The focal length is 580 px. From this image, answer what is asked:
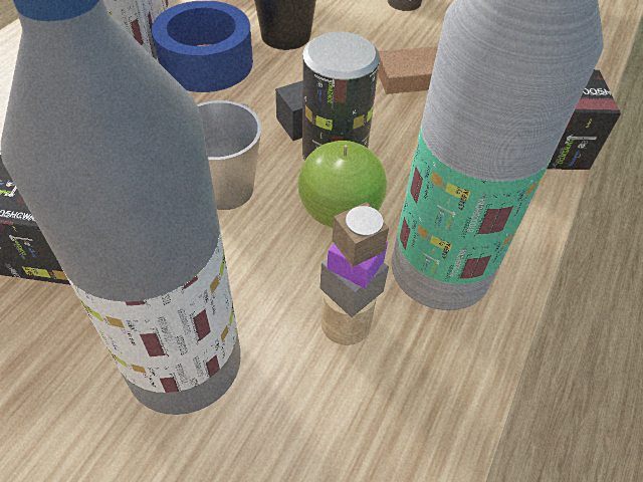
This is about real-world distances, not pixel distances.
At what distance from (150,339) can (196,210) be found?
9.5 centimetres

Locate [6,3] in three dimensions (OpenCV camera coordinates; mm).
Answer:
(-1262, -952, 2312)

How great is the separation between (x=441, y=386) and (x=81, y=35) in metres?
0.344

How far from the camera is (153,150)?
239 millimetres

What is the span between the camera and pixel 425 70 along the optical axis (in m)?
0.644

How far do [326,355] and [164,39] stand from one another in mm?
391

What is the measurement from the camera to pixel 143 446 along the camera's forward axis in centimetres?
40.4

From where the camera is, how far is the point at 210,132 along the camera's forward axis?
21.05 inches

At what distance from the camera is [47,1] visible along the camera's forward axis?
0.198 meters

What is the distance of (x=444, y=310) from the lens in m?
0.480

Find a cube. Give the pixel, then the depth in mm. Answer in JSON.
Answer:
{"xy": [356, 243], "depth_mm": 357}

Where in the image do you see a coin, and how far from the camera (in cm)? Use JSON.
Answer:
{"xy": [364, 221], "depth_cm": 36.6}

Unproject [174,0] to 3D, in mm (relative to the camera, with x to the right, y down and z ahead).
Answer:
(-192, -314, 754)

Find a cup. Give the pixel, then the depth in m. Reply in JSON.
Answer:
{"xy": [228, 139], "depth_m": 0.543}

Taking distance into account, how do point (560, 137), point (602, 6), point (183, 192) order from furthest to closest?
point (602, 6) > point (560, 137) > point (183, 192)

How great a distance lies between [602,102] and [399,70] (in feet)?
0.698

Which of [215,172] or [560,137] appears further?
[215,172]

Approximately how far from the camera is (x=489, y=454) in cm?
40.9

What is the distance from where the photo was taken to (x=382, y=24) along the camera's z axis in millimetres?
739

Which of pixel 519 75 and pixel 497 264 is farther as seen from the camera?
pixel 497 264
